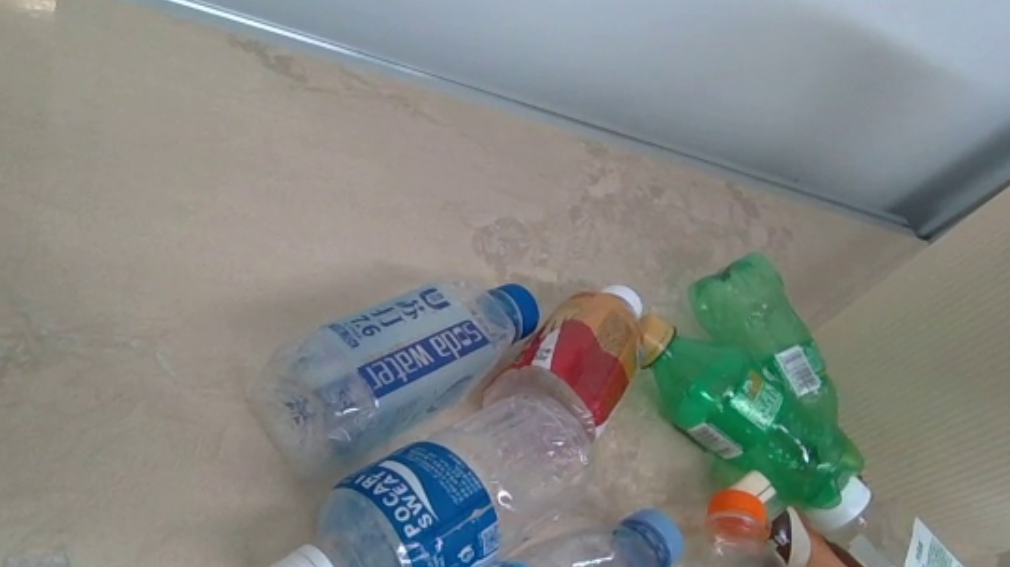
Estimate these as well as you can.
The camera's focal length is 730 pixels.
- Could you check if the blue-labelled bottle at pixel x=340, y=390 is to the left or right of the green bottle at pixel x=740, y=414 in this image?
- left
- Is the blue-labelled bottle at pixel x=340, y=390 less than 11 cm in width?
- yep
